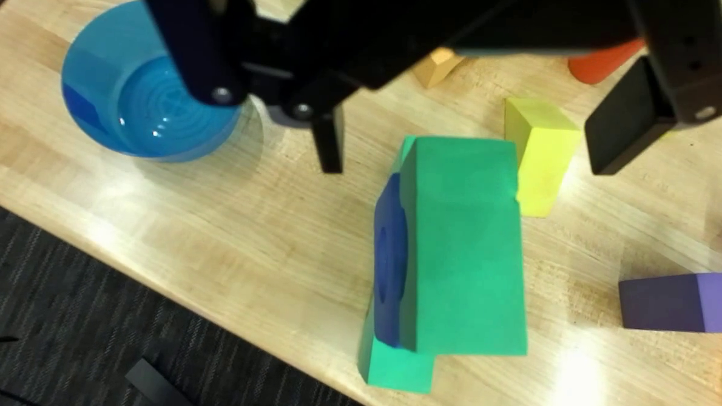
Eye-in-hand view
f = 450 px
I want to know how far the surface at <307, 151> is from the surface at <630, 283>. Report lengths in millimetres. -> About 261 millimetres, straight-line.
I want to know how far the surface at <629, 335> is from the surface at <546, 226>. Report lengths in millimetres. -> About 97 millimetres, straight-line.
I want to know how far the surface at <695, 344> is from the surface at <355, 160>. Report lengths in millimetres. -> About 289 millimetres, straight-line.
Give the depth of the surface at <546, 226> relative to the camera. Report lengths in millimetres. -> Looks like 342 millimetres.
